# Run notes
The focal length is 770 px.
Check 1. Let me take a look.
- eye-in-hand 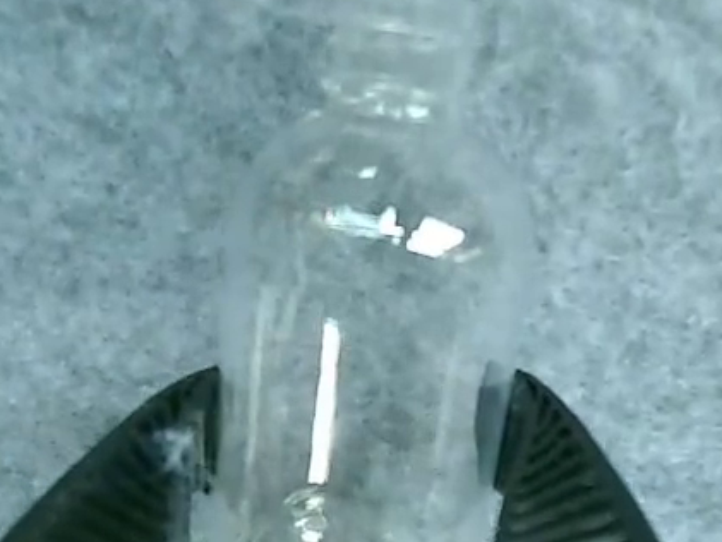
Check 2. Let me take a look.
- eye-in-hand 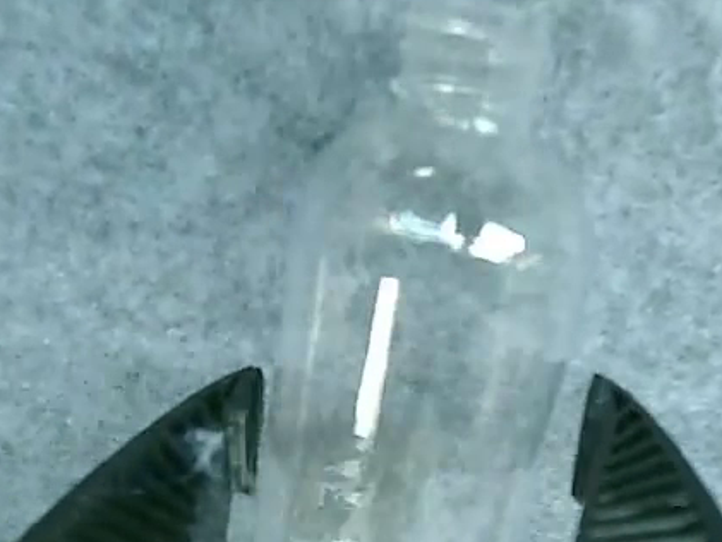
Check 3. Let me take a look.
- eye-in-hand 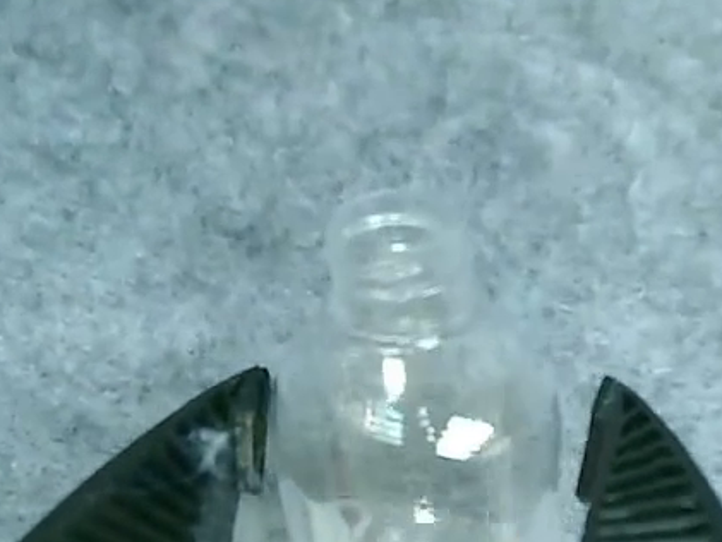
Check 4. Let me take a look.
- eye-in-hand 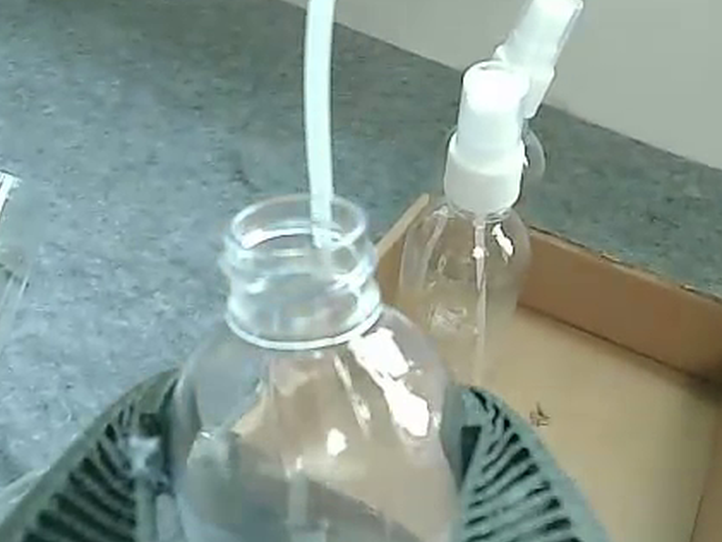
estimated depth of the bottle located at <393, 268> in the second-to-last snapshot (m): 0.118
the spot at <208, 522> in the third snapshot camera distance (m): 0.099
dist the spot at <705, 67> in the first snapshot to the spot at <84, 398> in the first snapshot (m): 0.114
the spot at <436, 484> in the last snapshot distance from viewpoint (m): 0.111
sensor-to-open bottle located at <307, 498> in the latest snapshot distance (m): 0.107
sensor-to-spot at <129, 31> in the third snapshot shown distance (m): 0.108
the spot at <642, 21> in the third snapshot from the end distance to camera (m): 0.113
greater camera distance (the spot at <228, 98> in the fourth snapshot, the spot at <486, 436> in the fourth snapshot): spot at <228, 98> in the fourth snapshot
